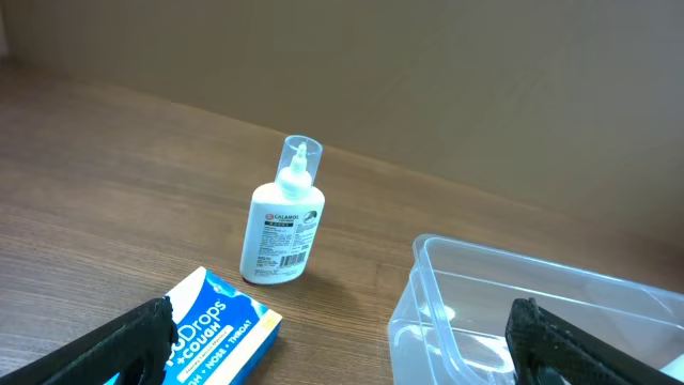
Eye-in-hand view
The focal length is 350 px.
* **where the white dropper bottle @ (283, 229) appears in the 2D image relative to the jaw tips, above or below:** Above.
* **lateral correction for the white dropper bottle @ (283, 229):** Left.
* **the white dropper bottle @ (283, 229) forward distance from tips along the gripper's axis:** 169 mm.
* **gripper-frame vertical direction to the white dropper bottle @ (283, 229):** Down.
